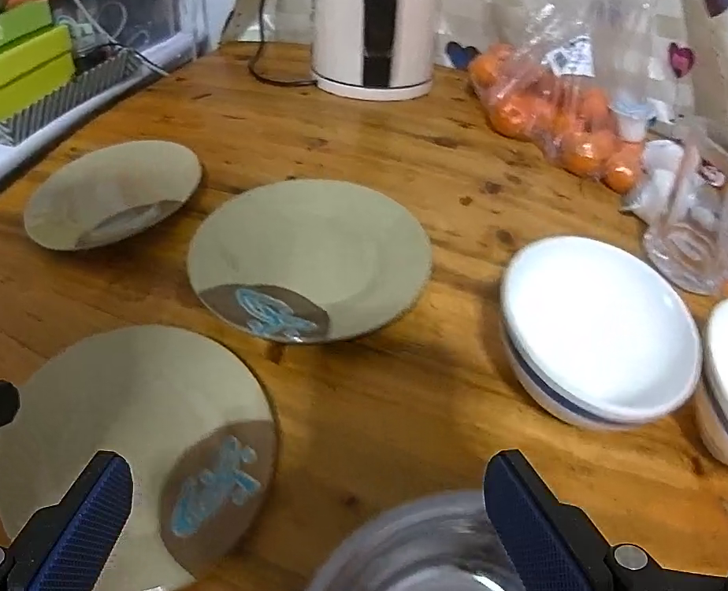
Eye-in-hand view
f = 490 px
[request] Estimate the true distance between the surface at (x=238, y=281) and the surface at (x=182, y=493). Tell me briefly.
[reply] 13.2 cm
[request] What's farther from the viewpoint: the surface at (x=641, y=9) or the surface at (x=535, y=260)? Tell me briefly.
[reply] The surface at (x=641, y=9) is deeper.
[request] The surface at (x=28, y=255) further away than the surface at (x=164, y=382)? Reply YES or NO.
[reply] YES
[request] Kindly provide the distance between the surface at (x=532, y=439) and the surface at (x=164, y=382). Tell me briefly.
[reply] My estimate is 19.7 cm.
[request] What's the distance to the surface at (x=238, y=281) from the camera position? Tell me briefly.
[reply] 28.3 cm, roughly.
